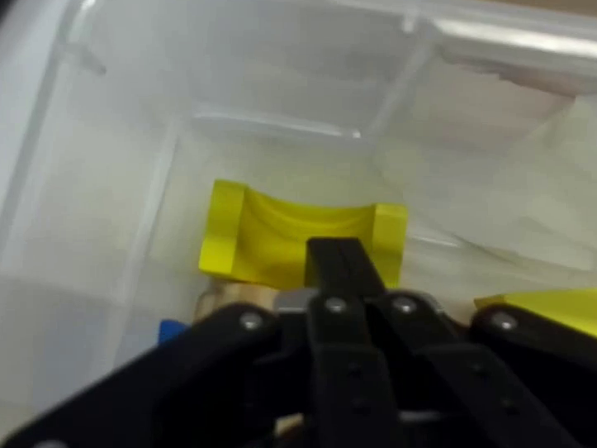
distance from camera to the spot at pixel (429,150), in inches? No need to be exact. 9 in from the camera.
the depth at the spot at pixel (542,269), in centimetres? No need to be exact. Somewhere near 22 cm.
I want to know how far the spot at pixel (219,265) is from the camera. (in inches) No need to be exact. It's roughly 7 in from the lens.
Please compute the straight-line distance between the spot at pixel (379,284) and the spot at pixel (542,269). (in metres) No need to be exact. 0.10 m
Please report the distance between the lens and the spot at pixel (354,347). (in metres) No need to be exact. 0.11 m, roughly.
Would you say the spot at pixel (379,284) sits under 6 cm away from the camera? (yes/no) no
